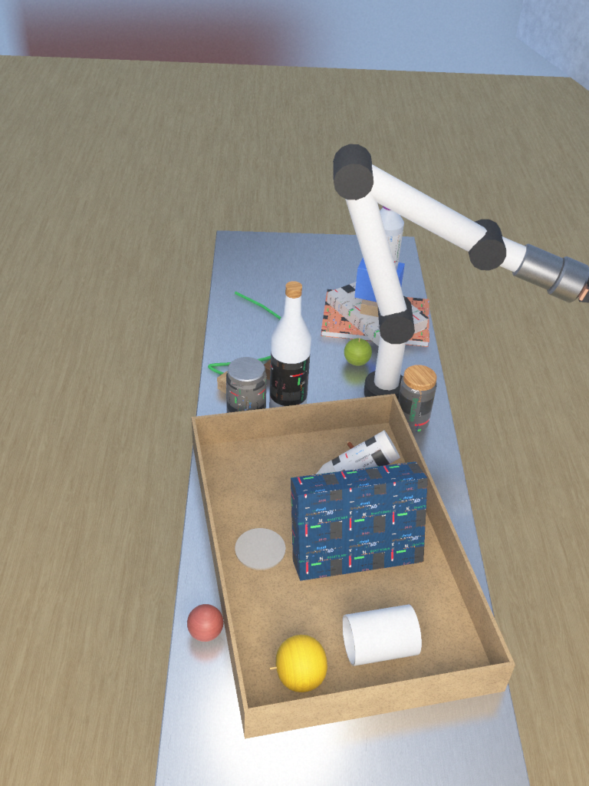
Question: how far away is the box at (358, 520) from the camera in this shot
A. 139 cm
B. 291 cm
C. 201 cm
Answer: A

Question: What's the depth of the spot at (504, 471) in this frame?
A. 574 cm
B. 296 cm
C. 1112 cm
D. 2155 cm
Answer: B

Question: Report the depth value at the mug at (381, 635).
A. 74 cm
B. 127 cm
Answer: B

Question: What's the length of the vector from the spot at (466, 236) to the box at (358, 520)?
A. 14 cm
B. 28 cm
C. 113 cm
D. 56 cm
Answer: D

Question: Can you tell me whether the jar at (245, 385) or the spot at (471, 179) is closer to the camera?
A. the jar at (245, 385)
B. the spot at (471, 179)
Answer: A

